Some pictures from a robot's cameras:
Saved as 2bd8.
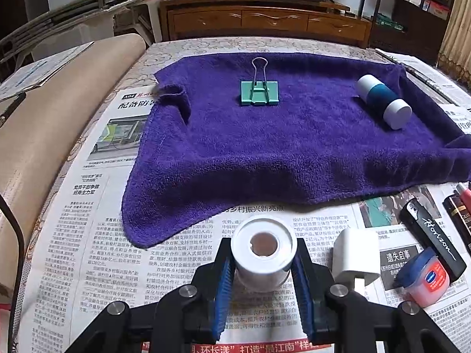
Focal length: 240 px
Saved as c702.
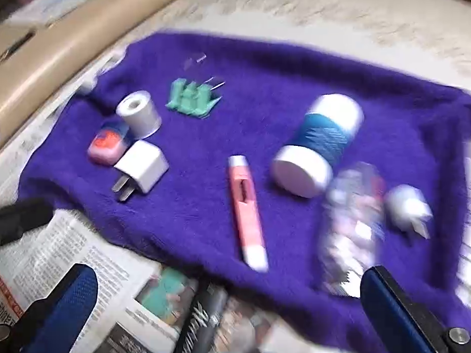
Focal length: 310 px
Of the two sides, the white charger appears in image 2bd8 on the right.
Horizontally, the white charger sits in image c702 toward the left.
